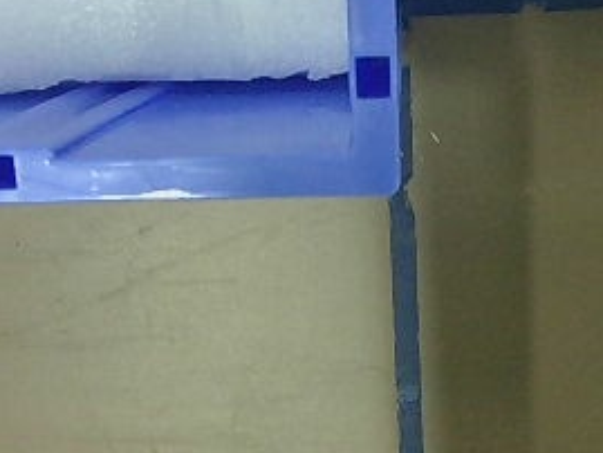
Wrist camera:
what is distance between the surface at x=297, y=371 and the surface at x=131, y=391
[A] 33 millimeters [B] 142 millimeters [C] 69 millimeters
[C]
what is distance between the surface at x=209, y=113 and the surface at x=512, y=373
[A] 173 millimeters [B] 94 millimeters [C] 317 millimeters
[A]
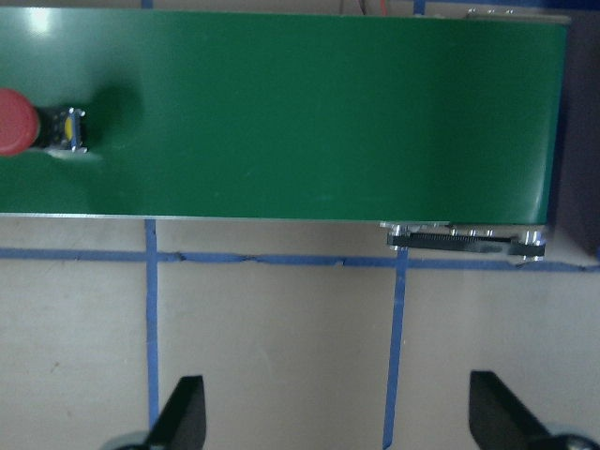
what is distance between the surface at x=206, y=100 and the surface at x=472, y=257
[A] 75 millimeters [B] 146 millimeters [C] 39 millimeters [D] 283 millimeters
[D]
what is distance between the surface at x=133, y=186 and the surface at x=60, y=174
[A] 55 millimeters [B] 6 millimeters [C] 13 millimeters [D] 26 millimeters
[A]
